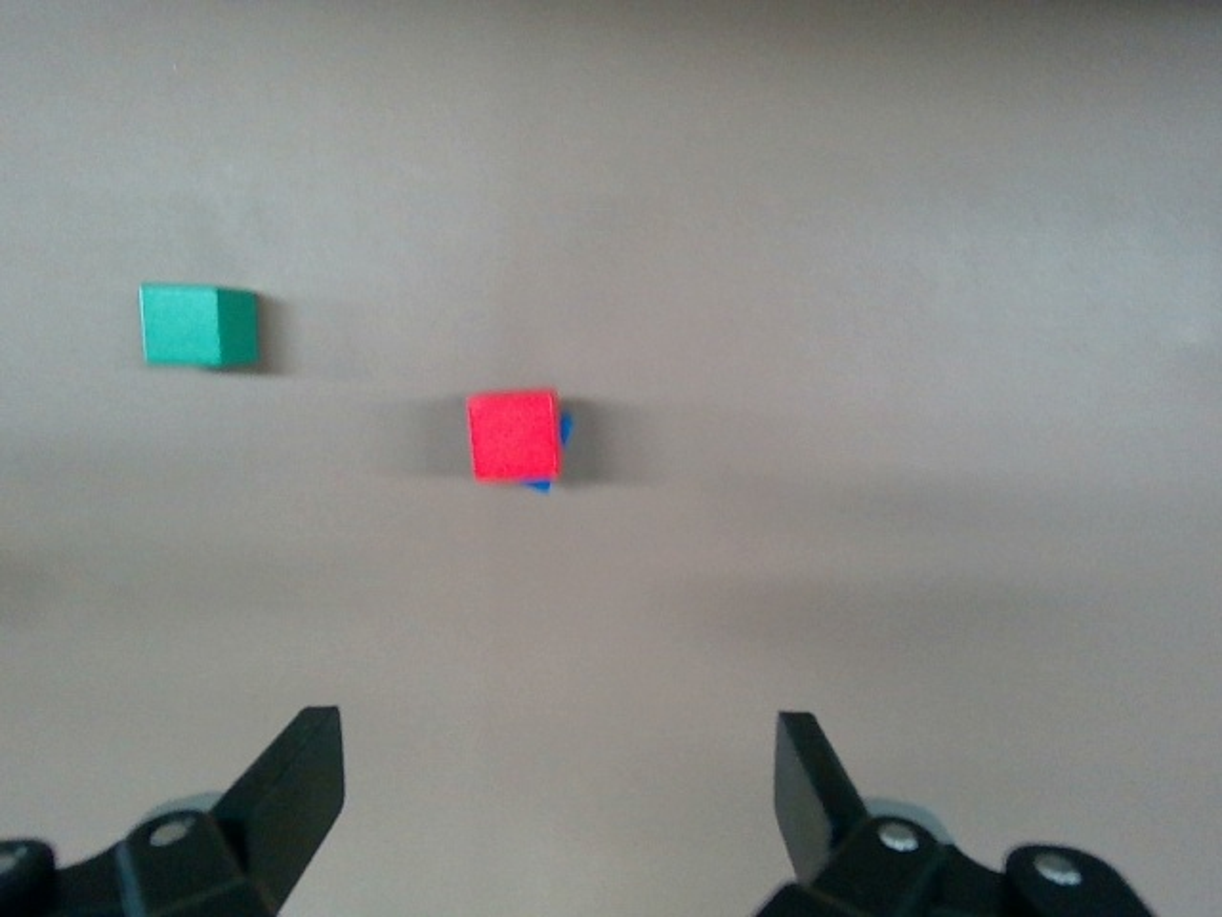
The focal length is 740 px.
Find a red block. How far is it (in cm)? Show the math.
Location: (516, 425)
Edge pixels: (512, 393), (516, 482)
Span in the image = sqrt((516 - 512)^2 + (482 - 393)^2) = 89 px
Real span ≈ 5.4 cm
Depth = focal length * real span / span in the image = 740 * 5.4 / 89 = 44.9 cm
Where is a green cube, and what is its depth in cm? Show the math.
Location: (197, 325)
Edge pixels: (199, 287), (199, 363)
Span in the image = 363 - 287 = 76 px
Real span ≈ 4.7 cm
Depth = focal length * real span / span in the image = 740 * 4.7 / 76 = 45.8 cm
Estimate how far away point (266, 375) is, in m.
0.514
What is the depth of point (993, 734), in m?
0.565
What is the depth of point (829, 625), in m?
0.549
